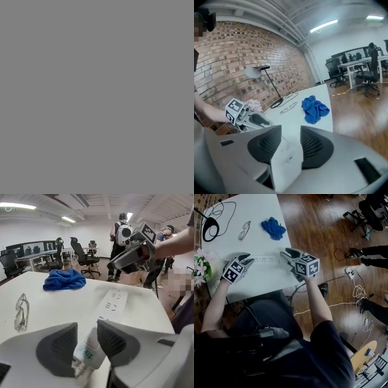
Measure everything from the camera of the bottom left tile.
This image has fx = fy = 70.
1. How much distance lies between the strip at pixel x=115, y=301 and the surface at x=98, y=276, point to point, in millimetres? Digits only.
2083
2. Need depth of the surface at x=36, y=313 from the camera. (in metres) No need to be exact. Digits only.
0.15
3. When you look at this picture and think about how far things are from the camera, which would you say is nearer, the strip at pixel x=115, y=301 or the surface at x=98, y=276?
strip at pixel x=115, y=301
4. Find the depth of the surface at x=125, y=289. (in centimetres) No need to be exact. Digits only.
28
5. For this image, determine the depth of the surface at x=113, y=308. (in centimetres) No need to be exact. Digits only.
20
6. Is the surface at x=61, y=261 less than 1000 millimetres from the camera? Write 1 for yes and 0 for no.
0
